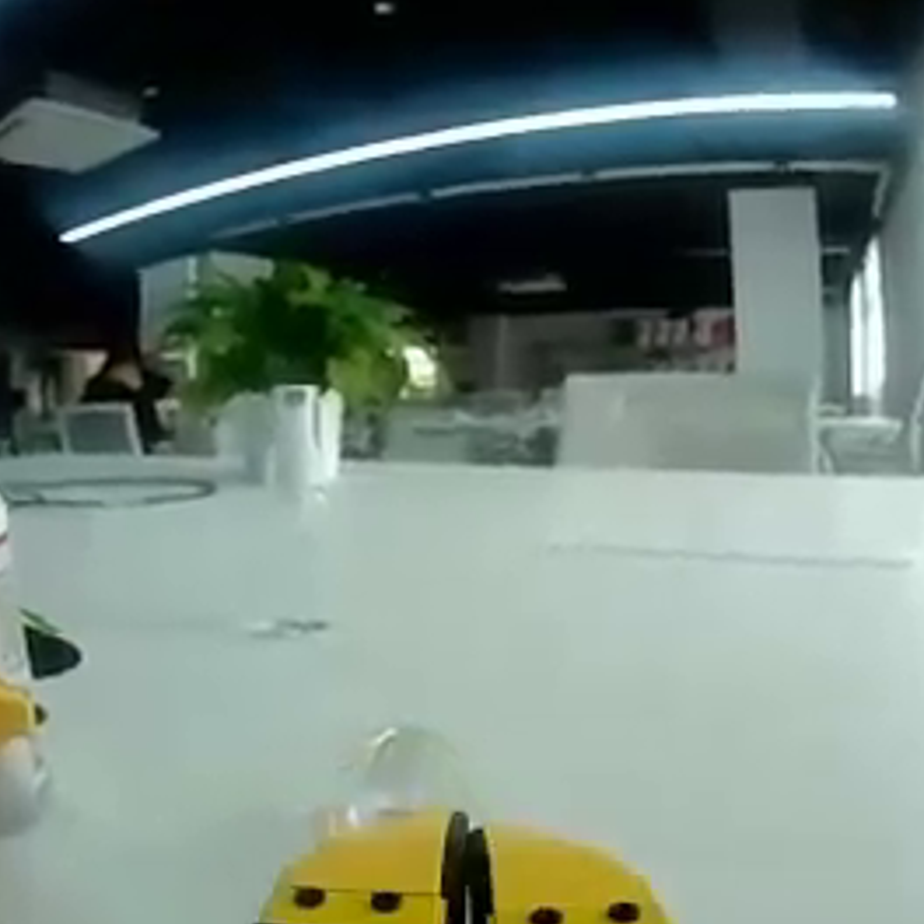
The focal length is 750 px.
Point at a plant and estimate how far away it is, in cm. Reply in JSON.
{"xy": [295, 320], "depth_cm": 92.6}
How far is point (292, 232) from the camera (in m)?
5.085
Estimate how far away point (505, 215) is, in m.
5.059
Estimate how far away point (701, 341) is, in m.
5.061
